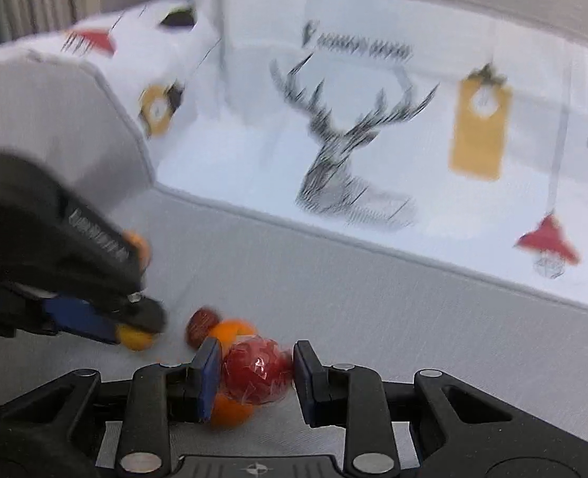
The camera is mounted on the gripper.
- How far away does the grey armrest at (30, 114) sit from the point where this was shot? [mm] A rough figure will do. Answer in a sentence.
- The camera is 260mm from the grey armrest at (30, 114).
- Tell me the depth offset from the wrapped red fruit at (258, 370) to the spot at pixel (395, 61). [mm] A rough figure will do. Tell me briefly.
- 278mm behind.
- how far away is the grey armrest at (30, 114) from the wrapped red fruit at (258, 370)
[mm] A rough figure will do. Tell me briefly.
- Just about 281mm.
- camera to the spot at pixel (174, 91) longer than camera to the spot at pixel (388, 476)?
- yep
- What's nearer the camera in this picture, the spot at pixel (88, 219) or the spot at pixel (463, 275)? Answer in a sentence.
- I'd say the spot at pixel (88, 219).
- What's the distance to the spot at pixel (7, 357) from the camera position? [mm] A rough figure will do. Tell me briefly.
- About 236mm from the camera.
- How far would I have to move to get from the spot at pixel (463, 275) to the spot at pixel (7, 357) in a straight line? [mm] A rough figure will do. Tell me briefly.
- Roughly 392mm in a straight line.
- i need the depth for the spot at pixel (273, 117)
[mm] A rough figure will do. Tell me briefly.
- 461mm from the camera.
